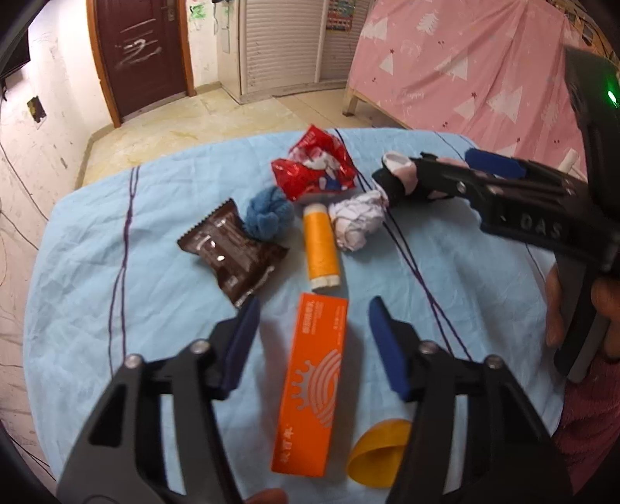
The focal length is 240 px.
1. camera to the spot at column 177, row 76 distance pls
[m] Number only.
1.578
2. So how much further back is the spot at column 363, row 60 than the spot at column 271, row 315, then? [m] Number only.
1.151
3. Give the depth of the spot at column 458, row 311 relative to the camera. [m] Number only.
0.141
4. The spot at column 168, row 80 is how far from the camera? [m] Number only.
1.561
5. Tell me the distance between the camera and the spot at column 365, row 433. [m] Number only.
0.084
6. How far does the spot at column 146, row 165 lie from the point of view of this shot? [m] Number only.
0.186
